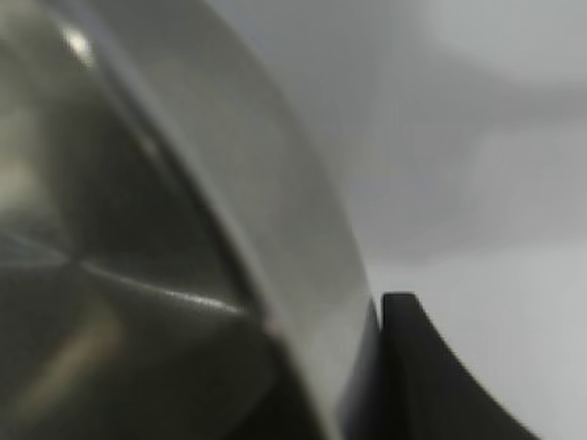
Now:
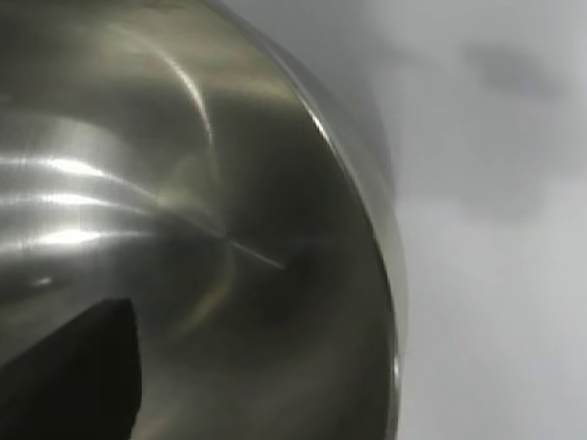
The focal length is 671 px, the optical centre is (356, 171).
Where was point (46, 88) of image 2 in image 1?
out of view
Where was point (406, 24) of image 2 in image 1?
out of view
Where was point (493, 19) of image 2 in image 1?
out of view
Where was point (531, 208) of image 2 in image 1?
out of view
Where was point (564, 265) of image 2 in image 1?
out of view
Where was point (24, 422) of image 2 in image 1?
on the gripper
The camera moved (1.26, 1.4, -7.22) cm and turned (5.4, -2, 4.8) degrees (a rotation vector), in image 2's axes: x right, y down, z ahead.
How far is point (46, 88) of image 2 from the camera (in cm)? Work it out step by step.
In image 1: out of view, so can't triangulate
Depth: about 24.8 cm
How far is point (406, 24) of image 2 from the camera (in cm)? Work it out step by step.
In image 1: out of view, so can't triangulate
Depth: about 23.3 cm
